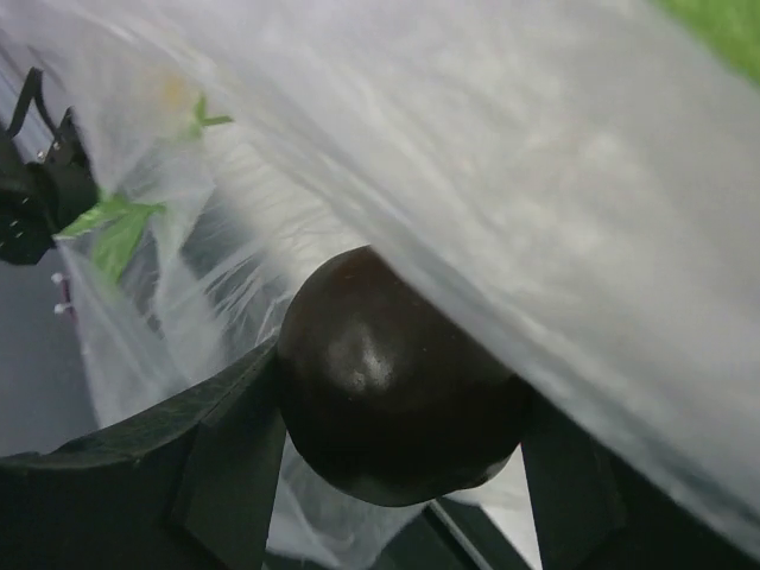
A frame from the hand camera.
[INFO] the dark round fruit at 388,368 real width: 62 mm
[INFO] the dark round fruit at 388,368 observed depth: 111 mm
